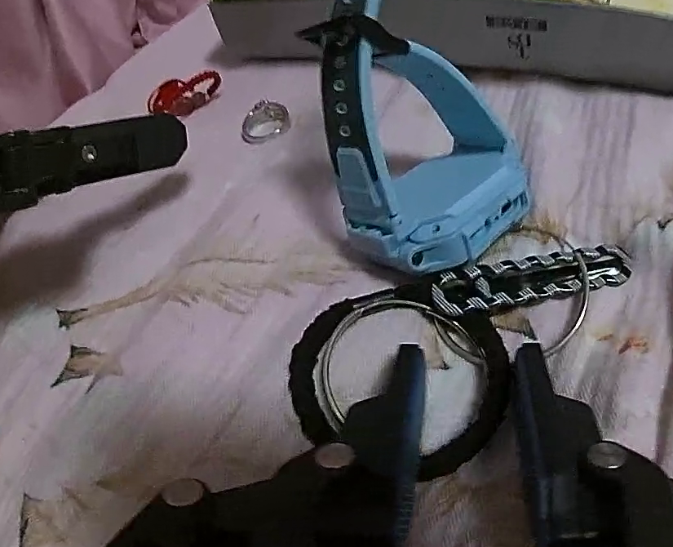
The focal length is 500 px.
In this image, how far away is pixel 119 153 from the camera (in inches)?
5.69

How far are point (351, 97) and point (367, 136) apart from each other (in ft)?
0.035

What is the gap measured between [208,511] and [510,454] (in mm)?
64

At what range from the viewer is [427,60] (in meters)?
0.126

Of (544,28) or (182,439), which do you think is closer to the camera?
(182,439)

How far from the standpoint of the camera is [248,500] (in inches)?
3.07

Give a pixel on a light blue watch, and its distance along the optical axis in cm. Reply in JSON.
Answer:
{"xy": [427, 171], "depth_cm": 15.1}

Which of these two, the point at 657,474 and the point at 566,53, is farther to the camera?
the point at 566,53

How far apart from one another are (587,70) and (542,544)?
16.4 cm

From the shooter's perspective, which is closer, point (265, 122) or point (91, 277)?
point (91, 277)

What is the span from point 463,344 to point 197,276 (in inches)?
3.16

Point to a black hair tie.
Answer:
(308,375)

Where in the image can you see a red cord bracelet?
(186,91)

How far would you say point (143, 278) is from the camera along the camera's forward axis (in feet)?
0.502

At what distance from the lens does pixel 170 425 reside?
0.377 feet

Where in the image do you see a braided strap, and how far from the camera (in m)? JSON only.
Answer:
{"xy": [533, 282], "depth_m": 0.124}

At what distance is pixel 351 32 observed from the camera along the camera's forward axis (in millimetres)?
111

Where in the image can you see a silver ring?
[265,120]

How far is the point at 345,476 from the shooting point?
79 mm

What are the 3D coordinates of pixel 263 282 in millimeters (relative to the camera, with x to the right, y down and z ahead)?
(-22, 3, 147)

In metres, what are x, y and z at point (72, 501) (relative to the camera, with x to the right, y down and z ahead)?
(-0.069, 0.056, 0.103)

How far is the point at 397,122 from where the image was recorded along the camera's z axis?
0.182 m
